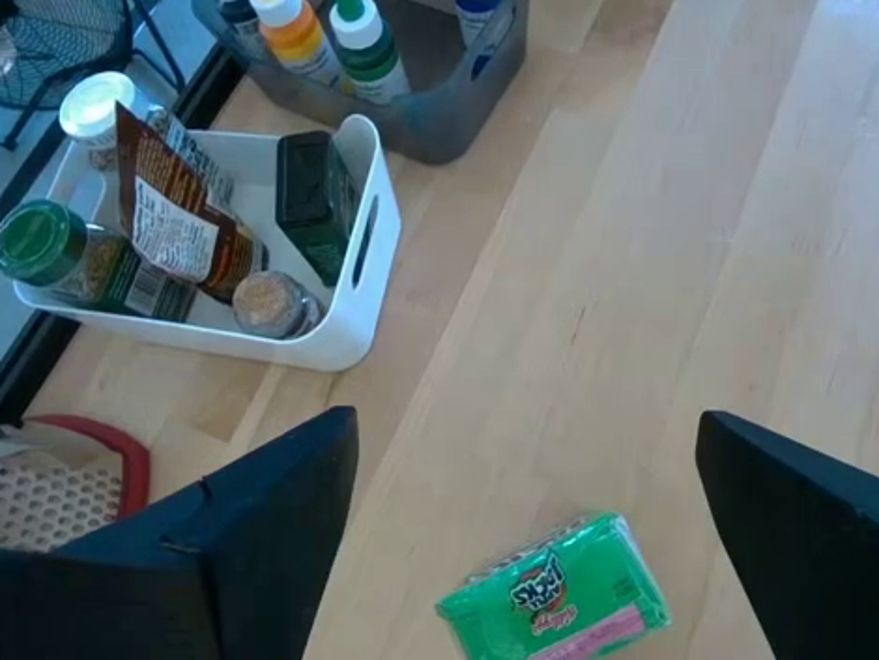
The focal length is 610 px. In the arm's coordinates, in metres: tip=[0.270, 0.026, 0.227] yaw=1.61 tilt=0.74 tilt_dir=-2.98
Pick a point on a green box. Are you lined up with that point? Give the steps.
Green box: at (561, 589)
Spot straight below the gripper: (538, 529)
Gap right in the image ≈ 0.008 m
Gap up in the image ≈ -0.028 m
Image right, in the arm's axes = (cos(yaw), sin(yaw)) = (cos(1.61), sin(1.61)) = (-0.039, 0.999)
Image up, in the arm's axes = (-sin(yaw), cos(yaw)) = (-0.999, -0.039)
Move = gap right * image right + gap up * image up = 0.008 * (-0.039, 0.999) + (-0.028) * (-0.999, -0.039) = (0.028, 0.009) m
Goal = tip + move = (0.270, 0.026) + (0.028, 0.009) = (0.298, 0.035) m
Length of the move = sqrt(0.028^2 + 0.009^2) = 0.029 m
Lined up (within 0.02 m)? 0.029 >= 0.02, so no
